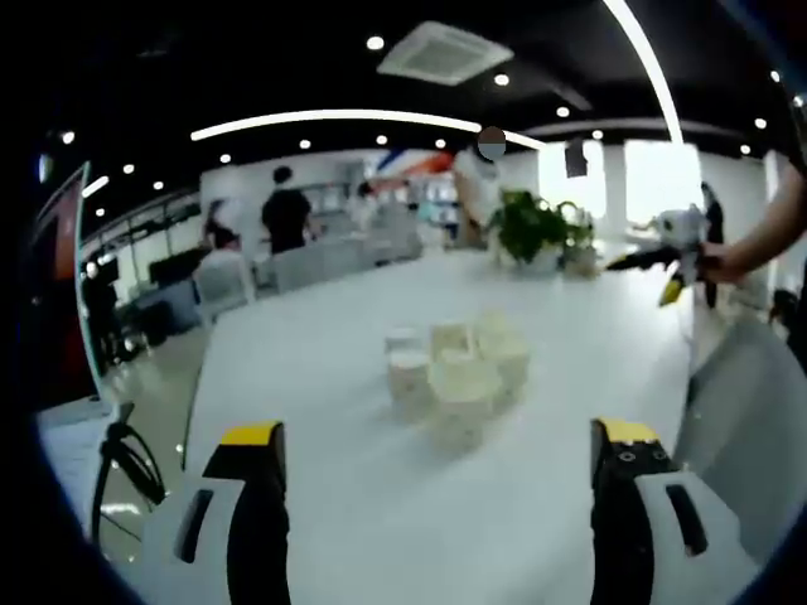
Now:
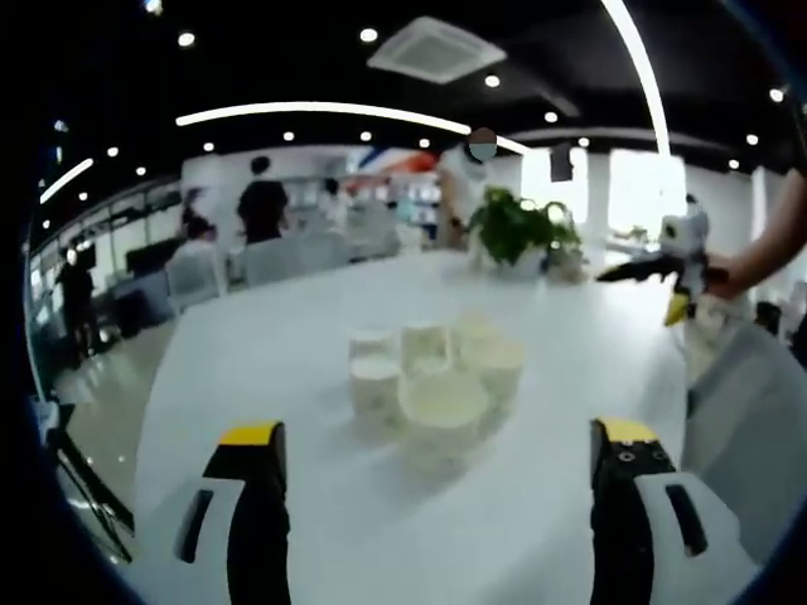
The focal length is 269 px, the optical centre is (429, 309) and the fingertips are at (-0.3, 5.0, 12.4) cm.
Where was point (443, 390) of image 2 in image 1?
[465, 375]
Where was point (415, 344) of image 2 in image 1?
[441, 339]
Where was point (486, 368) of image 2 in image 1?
[500, 356]
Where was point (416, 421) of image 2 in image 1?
[443, 400]
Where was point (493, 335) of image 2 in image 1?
[513, 330]
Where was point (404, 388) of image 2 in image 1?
[433, 374]
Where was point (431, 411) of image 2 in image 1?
[455, 392]
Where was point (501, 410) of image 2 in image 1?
[515, 393]
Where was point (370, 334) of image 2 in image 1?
[402, 332]
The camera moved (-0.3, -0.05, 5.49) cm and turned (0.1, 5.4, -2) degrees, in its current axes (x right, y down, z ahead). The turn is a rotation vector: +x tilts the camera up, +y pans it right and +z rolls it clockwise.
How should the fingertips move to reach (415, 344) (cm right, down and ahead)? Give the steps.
In image 1: (441, 339)
Lens distortion: small
With the camera's turn undone = (441, 339) rotated by (-0.1, -5.4, 2) degrees = (415, 339)
Shift in y = 339 - 344 = -5 px, too small to triangulate
Depth by eye ≈ 35.0 cm
Right of the camera = (x - centre x) × depth / focal length = (415 - 429) × 35.0 / 269 = -1.8 cm
Down from the camera = (y - centre y) × depth / focal length = (344 - 309) × 35.0 / 269 = 4.6 cm
From the fingertips = (right, down, depth) - fingertips = (-1.8, 4.6, 35.0) - (-0.3, 5.0, 12.4) = (-1.5, -0.4, 22.6) cm
Between the fingers? no
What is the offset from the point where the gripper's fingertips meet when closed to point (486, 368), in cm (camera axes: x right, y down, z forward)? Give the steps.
In image 1: (500, 356)
Lens distortion: too large to triangulate
Depth by eye ≈ 26.3 cm
Right of the camera ≈ 5.7 cm
Down from the camera ≈ 6.0 cm
From the fingertips = (right, down, depth) - fingertips = (5.7, 6.0, 26.3) - (-0.3, 5.0, 12.4) = (6.0, 1.0, 13.9) cm
Between the fingers? no
